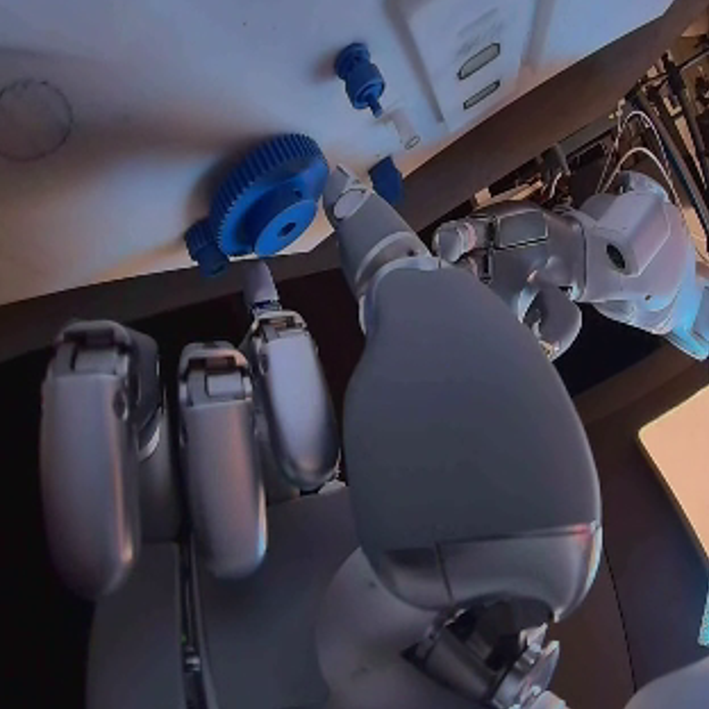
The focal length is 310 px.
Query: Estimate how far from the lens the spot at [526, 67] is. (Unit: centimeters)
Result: about 13.5cm
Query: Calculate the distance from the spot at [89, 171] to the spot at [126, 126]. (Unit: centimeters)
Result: about 1.8cm
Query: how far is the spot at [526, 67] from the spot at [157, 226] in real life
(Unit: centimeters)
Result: about 21.6cm
